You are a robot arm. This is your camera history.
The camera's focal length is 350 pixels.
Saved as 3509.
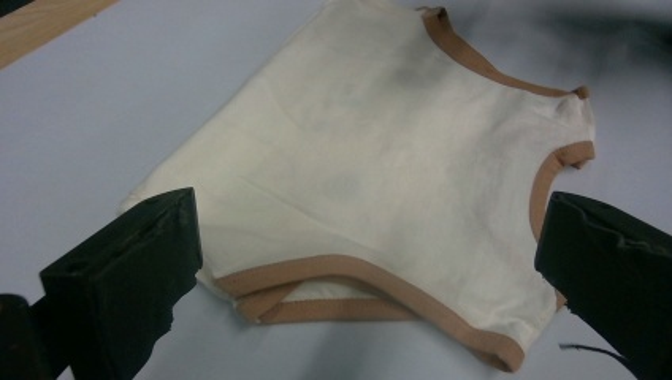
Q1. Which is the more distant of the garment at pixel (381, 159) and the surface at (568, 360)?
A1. The garment at pixel (381, 159)

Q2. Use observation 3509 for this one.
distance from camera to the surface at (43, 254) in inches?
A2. Roughly 7.2 inches

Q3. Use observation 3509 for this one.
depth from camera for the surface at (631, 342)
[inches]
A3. Roughly 2.6 inches

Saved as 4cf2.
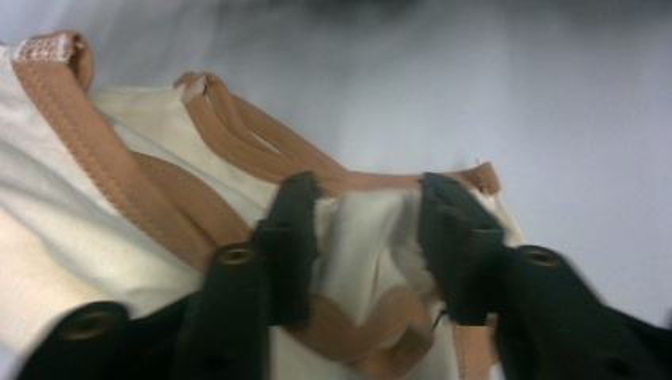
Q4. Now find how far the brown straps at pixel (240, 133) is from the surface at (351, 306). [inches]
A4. Roughly 3.8 inches

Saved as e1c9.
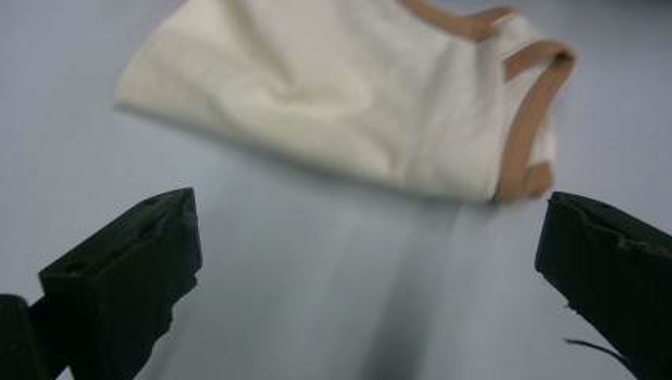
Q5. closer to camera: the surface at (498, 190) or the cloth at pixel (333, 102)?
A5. The surface at (498, 190)

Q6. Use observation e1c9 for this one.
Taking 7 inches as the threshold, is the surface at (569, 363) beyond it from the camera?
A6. Nope

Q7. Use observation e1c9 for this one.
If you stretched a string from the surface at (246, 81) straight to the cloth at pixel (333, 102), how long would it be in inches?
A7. Roughly 2.2 inches

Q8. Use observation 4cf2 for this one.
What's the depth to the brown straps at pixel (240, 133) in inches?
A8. Roughly 6.5 inches

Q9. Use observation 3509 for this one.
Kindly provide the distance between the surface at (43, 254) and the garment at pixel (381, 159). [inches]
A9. Roughly 7.8 inches

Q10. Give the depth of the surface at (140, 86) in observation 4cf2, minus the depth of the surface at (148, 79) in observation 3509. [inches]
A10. -2.6 inches

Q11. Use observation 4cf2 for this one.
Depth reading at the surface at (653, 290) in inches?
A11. Roughly 5.0 inches

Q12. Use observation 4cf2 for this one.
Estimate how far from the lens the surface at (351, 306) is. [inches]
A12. Roughly 4.7 inches

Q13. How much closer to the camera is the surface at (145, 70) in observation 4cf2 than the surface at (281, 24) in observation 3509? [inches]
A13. 4.1 inches

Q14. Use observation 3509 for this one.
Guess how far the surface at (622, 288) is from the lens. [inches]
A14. Roughly 2.6 inches

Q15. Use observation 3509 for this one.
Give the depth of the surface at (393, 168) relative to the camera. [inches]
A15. Roughly 8.7 inches

